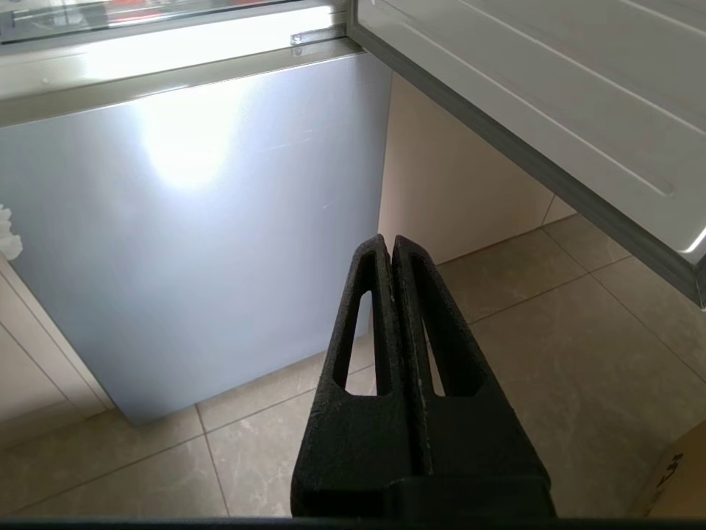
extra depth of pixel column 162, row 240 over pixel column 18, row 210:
138 mm
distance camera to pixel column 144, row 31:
608 mm
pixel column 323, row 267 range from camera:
990 mm
